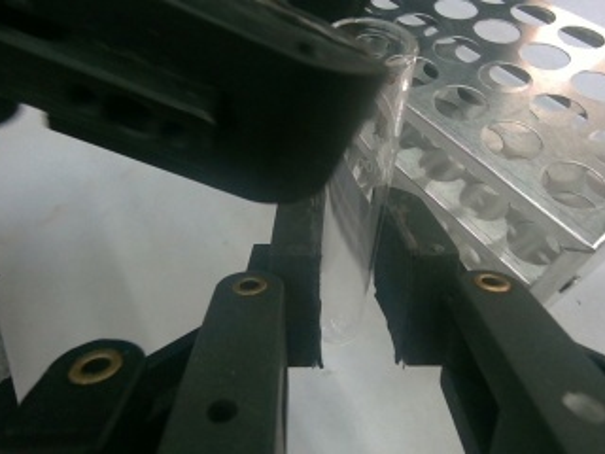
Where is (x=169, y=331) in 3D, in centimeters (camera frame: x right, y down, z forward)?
(-5.6, 4.5, 17.6)

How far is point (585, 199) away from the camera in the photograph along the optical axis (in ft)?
0.374

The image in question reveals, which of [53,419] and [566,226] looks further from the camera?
[566,226]

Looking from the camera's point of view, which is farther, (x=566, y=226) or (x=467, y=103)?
(x=467, y=103)

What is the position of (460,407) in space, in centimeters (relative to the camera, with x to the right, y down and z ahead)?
(2.8, 3.2, 7.2)

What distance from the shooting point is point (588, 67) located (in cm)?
14.9

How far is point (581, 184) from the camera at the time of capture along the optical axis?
0.117 metres

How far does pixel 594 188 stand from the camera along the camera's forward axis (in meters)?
0.116

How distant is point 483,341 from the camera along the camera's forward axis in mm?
61

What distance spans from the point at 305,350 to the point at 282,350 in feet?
0.067

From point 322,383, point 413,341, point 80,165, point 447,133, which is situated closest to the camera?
point 413,341

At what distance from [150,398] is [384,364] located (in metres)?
0.119

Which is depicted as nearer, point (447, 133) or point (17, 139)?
point (447, 133)

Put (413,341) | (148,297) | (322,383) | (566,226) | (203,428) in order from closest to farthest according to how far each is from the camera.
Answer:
(203,428) < (413,341) < (566,226) < (322,383) < (148,297)

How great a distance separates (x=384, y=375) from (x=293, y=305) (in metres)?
0.099

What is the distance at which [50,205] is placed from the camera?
22.2 cm

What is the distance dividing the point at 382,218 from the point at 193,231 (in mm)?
138

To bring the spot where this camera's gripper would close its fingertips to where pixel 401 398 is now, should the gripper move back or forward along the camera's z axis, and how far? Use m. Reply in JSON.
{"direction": "forward", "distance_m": 0.043}

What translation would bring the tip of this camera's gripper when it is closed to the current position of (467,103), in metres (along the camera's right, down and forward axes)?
(0.045, -0.050, 0.029)

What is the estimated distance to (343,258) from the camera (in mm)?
92

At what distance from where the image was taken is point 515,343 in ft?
0.186

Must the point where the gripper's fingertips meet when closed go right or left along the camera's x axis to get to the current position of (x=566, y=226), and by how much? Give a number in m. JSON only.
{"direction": "right", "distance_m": 0.060}

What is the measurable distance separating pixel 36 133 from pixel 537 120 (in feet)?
0.894

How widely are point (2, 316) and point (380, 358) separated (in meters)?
0.166

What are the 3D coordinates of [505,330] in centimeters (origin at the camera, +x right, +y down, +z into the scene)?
(3.0, 1.5, 5.9)

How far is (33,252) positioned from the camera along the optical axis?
0.205 m

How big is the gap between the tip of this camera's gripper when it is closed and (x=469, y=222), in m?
0.060
